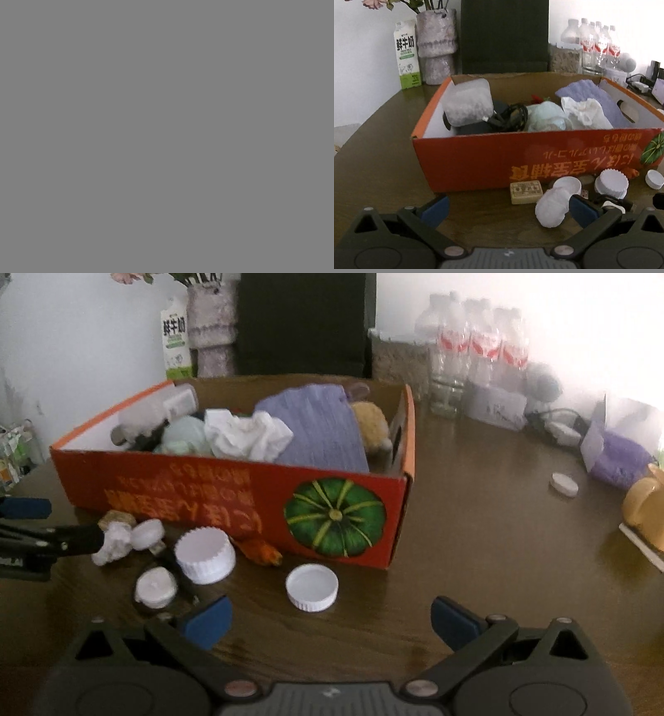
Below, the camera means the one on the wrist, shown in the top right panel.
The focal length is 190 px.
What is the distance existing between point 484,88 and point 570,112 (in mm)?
129

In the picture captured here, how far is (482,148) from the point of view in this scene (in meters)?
0.16

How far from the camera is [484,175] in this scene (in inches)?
7.15

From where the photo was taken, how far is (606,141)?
0.558ft

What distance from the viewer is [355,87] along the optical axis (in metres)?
0.65

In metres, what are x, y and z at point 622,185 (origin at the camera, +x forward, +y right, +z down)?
(0.168, 0.135, 0.054)

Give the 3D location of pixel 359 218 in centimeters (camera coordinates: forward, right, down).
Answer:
(6.7, -7.1, 3.9)

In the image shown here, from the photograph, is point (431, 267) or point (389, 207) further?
point (389, 207)

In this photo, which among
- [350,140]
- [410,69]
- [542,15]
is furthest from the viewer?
[410,69]

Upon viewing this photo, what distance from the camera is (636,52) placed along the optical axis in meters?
0.59

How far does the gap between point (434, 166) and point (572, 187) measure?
13.9 cm

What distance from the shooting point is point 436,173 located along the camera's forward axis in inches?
6.95

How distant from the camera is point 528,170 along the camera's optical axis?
0.599 ft

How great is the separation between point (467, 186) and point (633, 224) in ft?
0.52

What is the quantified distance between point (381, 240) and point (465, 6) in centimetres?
57.1

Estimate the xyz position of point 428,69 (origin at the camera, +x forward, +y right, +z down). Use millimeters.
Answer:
(553, -230, -213)

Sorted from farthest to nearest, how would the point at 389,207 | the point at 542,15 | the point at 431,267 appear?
the point at 542,15 → the point at 389,207 → the point at 431,267

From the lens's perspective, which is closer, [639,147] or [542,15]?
[639,147]

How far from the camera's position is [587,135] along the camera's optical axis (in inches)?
6.43

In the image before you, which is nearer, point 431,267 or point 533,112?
point 431,267

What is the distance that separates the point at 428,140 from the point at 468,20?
0.46 metres

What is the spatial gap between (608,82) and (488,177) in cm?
33.2

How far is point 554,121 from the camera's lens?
0.21 metres
